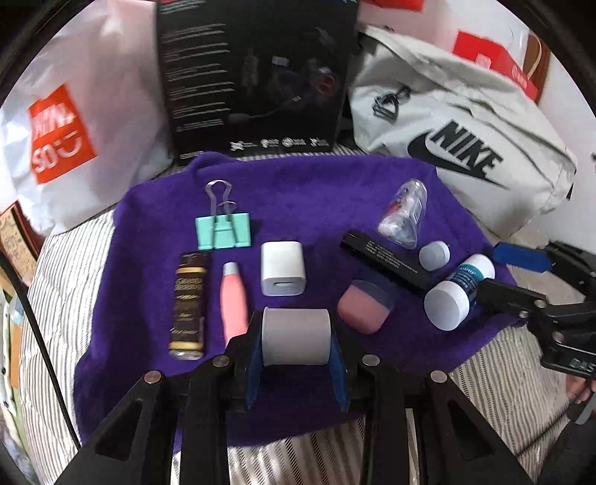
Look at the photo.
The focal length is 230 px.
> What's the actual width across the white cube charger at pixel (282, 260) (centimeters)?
Looks like 2.7 cm.
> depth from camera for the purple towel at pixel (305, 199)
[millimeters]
214 mm from the camera.
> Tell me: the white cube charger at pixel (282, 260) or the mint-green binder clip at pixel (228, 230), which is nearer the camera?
The white cube charger is closer to the camera.
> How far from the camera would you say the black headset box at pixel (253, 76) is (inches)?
It's roughly 7.0 in from the lens.
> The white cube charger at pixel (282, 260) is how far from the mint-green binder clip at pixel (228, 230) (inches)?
Close to 2.2 in.
